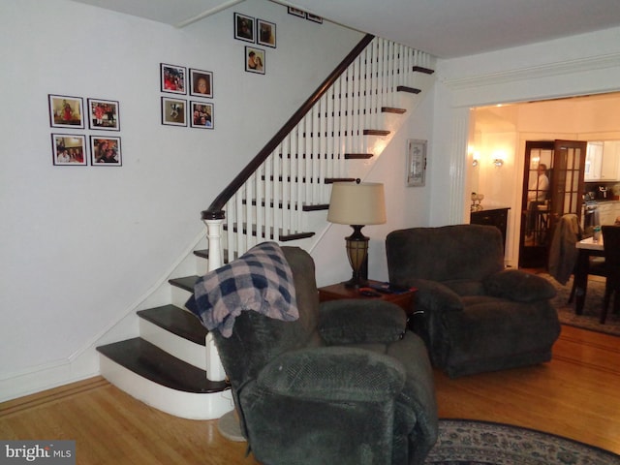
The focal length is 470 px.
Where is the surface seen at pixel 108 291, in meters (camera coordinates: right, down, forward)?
(-1.39, 0.41, 3.23)

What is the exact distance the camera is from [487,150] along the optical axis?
6809mm

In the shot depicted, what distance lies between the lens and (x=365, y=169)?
3641 millimetres

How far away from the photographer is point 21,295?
2.85m

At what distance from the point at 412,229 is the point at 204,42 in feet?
7.08

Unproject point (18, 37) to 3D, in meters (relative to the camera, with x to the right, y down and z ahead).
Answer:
(-1.67, -1.12, 2.68)

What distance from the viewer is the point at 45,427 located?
2.54 m

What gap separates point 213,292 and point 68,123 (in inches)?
66.9

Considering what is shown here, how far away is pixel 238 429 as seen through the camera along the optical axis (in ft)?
8.20

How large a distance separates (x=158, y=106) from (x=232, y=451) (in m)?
2.31

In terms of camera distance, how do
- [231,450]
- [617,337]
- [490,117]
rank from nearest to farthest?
[231,450]
[617,337]
[490,117]

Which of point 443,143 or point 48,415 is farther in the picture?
point 443,143

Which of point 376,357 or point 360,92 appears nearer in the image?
point 376,357

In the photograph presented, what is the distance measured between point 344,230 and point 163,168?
142cm

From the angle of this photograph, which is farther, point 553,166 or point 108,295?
point 553,166

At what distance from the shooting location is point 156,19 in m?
3.16

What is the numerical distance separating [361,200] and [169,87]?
1597mm

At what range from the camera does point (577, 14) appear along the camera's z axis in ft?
9.94

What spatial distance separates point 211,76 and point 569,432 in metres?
3.29

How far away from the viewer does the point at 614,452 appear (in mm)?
2314

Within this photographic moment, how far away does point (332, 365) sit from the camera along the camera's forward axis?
1892 millimetres

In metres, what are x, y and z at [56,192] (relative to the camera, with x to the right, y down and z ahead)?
(-1.58, -0.25, 2.91)

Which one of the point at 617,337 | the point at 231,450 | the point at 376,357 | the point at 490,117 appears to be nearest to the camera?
the point at 376,357
